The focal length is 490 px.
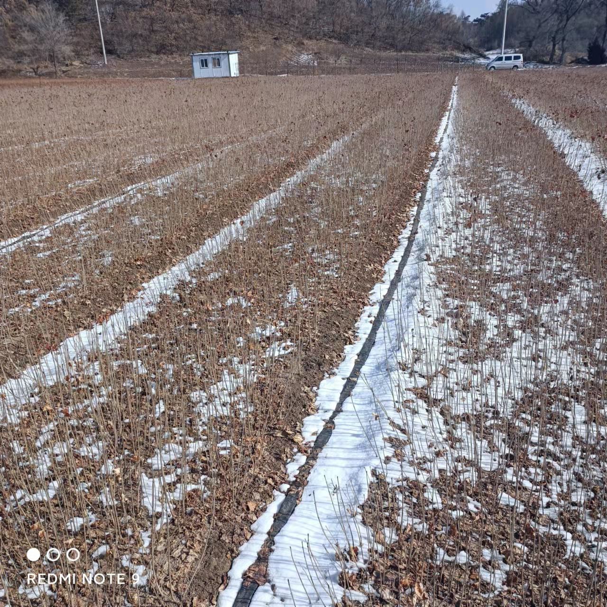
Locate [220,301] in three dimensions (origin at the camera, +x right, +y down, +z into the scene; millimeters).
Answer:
(-881, -23, 5219)

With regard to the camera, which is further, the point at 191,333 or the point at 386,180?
the point at 386,180

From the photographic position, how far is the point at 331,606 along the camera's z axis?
233cm

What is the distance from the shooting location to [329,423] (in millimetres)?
3607

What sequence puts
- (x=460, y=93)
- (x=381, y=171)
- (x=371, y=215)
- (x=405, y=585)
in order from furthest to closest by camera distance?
(x=460, y=93), (x=381, y=171), (x=371, y=215), (x=405, y=585)

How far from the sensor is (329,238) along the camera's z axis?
6.78 m

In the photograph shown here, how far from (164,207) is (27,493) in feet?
19.5

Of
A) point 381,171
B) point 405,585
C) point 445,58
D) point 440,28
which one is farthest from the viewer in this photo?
point 440,28

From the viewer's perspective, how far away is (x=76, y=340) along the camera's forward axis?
182 inches

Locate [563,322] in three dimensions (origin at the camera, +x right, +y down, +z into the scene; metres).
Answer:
(2.37, 0.17, 4.46)

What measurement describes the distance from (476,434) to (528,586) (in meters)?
1.12

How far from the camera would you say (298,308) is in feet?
16.9

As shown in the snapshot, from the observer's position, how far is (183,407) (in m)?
3.35

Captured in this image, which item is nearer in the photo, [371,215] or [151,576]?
[151,576]

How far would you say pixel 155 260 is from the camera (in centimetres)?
646

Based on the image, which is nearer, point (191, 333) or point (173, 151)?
point (191, 333)

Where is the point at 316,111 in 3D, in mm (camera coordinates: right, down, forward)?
(470, -6929, 17656)

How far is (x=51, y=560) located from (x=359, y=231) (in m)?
5.63

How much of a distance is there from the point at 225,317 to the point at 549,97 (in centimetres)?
1823

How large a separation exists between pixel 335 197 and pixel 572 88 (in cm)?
1798

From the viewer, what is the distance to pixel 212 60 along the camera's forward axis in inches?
1588

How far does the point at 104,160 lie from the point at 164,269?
6.55m

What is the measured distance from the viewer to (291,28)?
2371 inches
